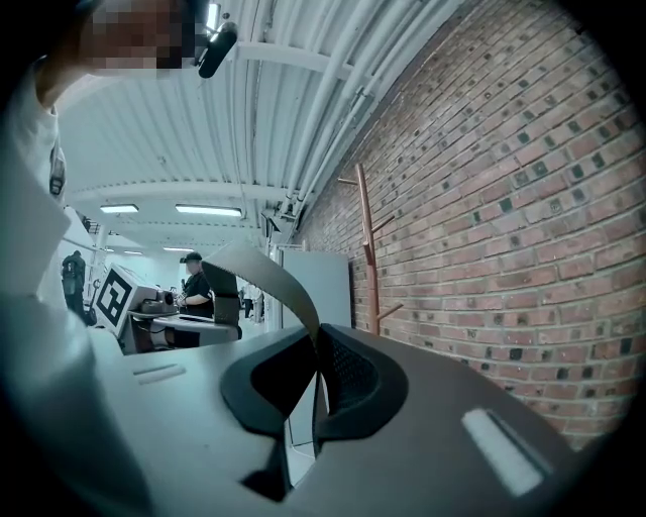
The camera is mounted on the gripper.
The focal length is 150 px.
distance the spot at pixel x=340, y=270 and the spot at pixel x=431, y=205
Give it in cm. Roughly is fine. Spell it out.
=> seventy centimetres
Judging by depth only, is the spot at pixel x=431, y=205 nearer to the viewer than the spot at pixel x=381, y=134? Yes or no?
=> yes
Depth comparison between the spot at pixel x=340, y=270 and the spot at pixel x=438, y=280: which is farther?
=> the spot at pixel x=340, y=270
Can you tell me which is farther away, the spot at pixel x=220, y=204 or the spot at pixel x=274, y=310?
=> the spot at pixel x=220, y=204
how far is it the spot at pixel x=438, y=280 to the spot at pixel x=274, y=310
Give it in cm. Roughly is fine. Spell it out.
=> eighty-seven centimetres
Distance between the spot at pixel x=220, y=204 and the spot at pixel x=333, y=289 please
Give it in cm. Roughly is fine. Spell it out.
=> three hundred eleven centimetres
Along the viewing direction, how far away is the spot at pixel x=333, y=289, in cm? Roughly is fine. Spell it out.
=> one hundred three centimetres
